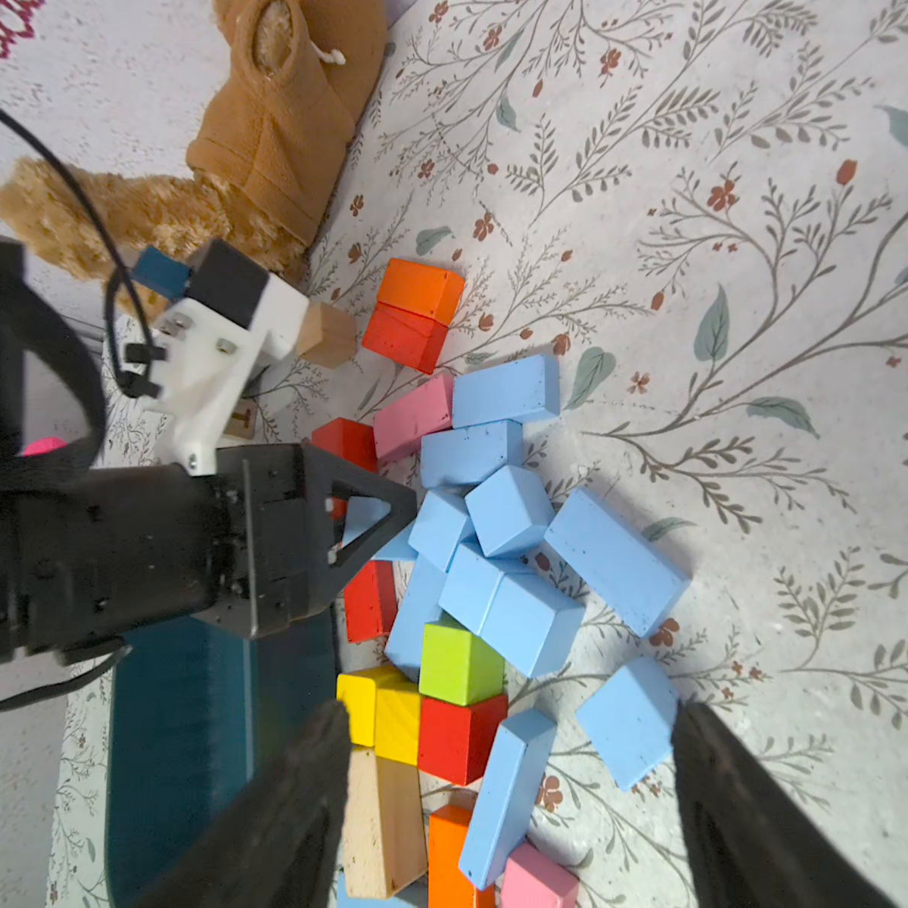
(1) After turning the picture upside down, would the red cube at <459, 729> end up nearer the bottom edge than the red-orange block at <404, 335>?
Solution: no
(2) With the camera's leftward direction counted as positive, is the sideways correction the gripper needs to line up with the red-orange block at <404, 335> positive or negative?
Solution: positive
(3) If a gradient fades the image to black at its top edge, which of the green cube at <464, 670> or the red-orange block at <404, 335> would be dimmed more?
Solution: the red-orange block
